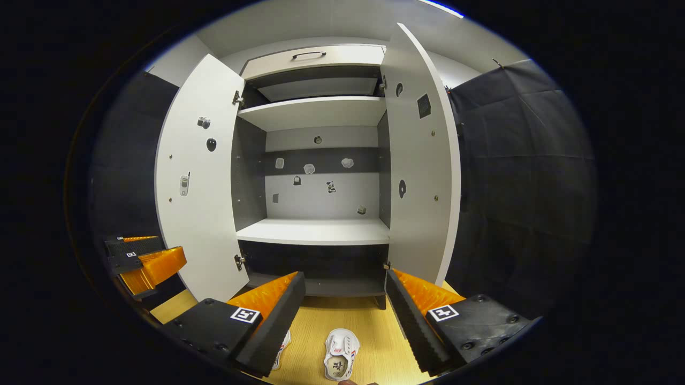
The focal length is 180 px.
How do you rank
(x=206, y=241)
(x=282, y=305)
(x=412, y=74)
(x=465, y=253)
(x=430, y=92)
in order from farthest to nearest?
(x=465, y=253)
(x=206, y=241)
(x=412, y=74)
(x=430, y=92)
(x=282, y=305)

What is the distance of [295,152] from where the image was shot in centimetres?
69.1

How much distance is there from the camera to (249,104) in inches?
18.66

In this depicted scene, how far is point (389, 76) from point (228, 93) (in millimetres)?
468

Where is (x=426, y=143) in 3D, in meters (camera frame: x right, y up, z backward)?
(0.123, 0.089, -0.219)

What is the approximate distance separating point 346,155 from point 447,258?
0.603 m

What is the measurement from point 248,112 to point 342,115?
1.092ft

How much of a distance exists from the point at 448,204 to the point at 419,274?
0.143 meters

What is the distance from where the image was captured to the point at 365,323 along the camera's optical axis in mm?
402

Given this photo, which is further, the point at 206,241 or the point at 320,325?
the point at 320,325

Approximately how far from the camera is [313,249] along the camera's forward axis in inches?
29.41

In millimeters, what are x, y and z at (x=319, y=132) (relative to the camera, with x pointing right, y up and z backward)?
(-102, 312, -680)

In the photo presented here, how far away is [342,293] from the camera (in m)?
0.442

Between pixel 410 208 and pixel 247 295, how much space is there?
0.287 metres

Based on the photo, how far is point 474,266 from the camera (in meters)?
0.670

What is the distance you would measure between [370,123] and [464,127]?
671 mm

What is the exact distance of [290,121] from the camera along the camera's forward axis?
58.1 cm

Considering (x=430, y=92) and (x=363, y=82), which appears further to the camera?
(x=363, y=82)

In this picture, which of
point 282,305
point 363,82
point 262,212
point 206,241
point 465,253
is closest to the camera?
point 282,305

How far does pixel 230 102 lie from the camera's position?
14.10 inches

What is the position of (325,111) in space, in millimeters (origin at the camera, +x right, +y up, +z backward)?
(-61, 328, -508)

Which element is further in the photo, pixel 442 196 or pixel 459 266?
pixel 459 266

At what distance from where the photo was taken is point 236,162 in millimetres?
471
